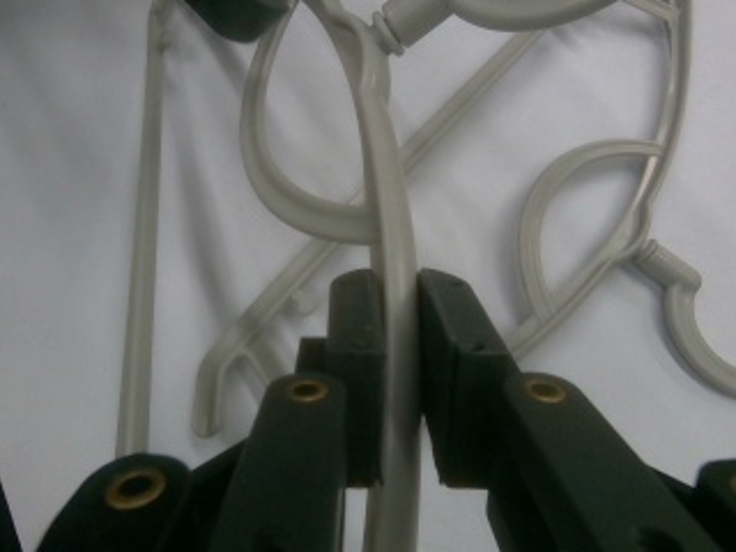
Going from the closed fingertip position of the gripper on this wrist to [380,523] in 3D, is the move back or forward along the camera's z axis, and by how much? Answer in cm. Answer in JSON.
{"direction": "back", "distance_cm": 2.9}

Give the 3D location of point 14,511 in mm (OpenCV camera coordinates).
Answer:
(-118, 79, 161)

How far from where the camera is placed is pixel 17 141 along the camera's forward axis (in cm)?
22.1

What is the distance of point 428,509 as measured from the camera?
175 mm

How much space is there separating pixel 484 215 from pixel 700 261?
101 millimetres

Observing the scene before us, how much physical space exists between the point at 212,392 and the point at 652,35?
311mm

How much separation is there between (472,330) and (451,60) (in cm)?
23.4

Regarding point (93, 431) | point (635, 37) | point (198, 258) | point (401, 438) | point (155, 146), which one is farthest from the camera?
point (635, 37)

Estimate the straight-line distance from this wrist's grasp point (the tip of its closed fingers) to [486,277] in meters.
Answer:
0.115

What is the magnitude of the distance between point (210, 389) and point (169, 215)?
0.081m

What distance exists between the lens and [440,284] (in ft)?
0.303

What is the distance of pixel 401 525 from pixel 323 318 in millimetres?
122

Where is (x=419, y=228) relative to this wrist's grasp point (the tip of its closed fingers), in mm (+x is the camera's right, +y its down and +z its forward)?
(18, -27, 112)

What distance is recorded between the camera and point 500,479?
0.229 ft

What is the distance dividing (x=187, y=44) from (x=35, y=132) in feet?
0.285

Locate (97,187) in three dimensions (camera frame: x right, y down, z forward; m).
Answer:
(-0.120, -0.039, 0.216)

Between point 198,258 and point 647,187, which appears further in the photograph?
point 647,187

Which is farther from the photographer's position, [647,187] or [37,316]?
[647,187]

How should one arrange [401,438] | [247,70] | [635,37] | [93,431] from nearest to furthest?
[401,438] < [93,431] < [247,70] < [635,37]

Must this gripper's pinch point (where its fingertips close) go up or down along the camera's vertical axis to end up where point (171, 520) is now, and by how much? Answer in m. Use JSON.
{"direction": "down", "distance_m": 0.019}

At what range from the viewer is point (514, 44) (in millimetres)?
281

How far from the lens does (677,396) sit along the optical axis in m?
0.203

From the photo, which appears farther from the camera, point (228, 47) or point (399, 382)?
point (228, 47)

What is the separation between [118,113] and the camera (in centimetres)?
23.3

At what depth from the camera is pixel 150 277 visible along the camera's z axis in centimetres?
20.1

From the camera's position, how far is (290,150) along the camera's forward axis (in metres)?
0.235

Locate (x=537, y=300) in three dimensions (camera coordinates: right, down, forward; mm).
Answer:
(71, 10, 213)
